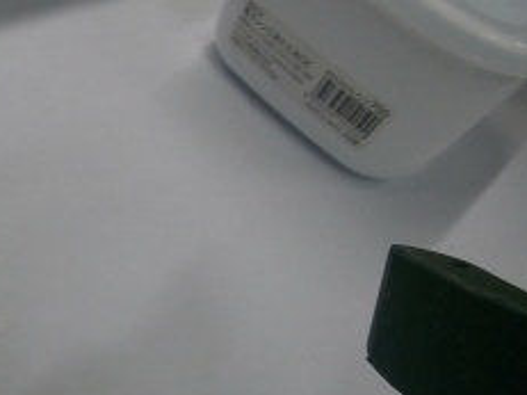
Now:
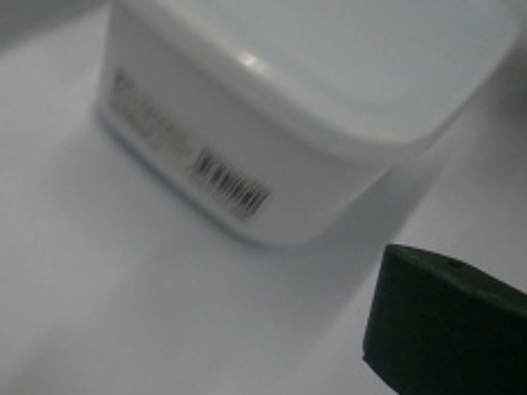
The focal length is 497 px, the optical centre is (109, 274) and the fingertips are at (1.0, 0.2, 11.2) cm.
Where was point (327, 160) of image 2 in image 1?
[459, 71]
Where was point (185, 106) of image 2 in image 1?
[317, 28]
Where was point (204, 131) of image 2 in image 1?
[330, 51]
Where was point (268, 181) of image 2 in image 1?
[390, 98]
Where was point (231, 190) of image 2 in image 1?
[348, 113]
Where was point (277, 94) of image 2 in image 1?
[420, 2]
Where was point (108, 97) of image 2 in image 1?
[231, 29]
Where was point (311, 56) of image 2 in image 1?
out of view
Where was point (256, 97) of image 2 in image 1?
[399, 6]
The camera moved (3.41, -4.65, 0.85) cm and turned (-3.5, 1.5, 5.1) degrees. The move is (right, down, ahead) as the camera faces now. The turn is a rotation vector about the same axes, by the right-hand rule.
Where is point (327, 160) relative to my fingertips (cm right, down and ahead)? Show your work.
Match in image 1: (459, 71)
Lens distortion: small
With the camera's turn undone = (459, 71) rotated by (3.5, -1.5, -5.1) degrees = (429, 8)
Parallax in y = 8 - 160 = -152 px
Pixels from centre = 8 - 274 = -266 px
Depth = (focal length * move down - pixels from centre * move ahead) / parallax = (497 * (-4.65) - (-266) * 0.85) / (-152) = (-2311.05 - (-226.1)) / (-152) = -2084.95 / (-152) = 13.7 cm
Right of the camera = (x - centre x) * depth / focal length = (327 - 109) * 13.7 / 497 = 6.0 cm
Down from the camera = (y - centre y) * depth / focal length = (160 - 274) * 13.7 / 497 = -3.1 cm
From the fingertips = (right, down, depth) - fingertips = (6.0, -3.1, 13.7) - (1.0, 0.2, 11.2) = (5.0, -3.3, 2.5) cm
If I closed now, would that point be between the fingertips? no
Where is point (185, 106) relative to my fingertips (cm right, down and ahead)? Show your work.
Match in image 1: (317, 28)
Lens distortion: small
With the camera's turn undone = (317, 28) rotated by (3.5, -1.5, -5.1) degrees = (284, -26)
Parallax in y = -26 - 106 = -132 px
Pixels from centre = -26 - 274 = -300 px
Depth = (focal length * move down - pixels from centre * move ahead) / parallax = (497 * (-4.65) - (-300) * 0.85) / (-132) = (-2311.05 - (-255)) / (-132) = -2056.05 / (-132) = 15.6 cm
Right of the camera = (x - centre x) * depth / focal length = (185 - 109) * 15.6 / 497 = 2.4 cm
Down from the camera = (y - centre y) * depth / focal length = (106 - 274) * 15.6 / 497 = -5.3 cm
From the fingertips = (right, down, depth) - fingertips = (2.4, -5.3, 15.6) - (1.0, 0.2, 11.2) = (1.4, -5.5, 4.4) cm
If I closed now, would that point be between the fingertips? no
